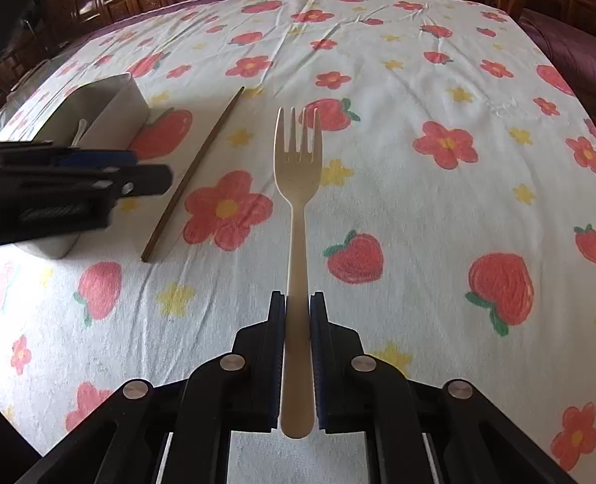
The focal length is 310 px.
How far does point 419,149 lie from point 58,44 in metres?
2.191

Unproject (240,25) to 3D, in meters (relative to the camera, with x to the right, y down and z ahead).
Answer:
(-0.095, -0.354, 0.416)

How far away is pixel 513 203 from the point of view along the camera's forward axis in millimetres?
190

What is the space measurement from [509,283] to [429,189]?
8.7cm

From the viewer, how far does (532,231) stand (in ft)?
0.578

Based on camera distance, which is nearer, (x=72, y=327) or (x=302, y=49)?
(x=72, y=327)

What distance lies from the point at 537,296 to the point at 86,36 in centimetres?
197.1

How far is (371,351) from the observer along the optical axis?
15.9 centimetres

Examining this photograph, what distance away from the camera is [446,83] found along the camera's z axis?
26.9 cm

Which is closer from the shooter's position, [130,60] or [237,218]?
[237,218]

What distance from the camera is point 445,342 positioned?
154 mm

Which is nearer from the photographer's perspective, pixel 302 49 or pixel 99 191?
pixel 99 191

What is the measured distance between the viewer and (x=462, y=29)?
34.3cm

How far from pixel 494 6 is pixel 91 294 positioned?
102.7cm

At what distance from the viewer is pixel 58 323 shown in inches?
7.41

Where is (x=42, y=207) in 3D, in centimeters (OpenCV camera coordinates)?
(-9.0, -1.1, 8.2)

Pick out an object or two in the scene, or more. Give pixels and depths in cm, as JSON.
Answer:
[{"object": "fork", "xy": [297, 208], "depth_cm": 14.8}, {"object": "tray", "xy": [115, 115], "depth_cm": 25.0}, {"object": "chopstick", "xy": [190, 171], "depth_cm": 24.3}]

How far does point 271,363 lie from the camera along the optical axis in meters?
0.084
